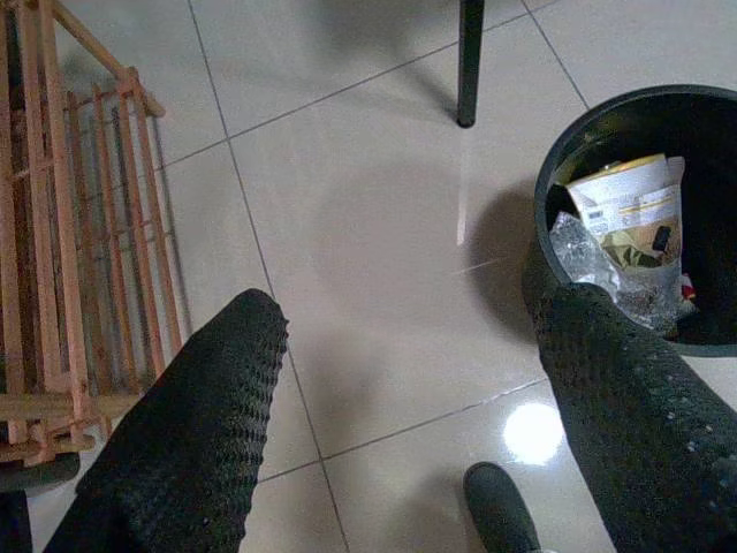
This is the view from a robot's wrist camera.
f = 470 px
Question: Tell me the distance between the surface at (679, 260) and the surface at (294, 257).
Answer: 51.8 cm

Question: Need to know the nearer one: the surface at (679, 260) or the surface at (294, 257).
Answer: the surface at (679, 260)

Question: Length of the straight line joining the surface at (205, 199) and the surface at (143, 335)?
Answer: 24.3 cm

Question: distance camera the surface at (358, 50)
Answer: 80.5 cm

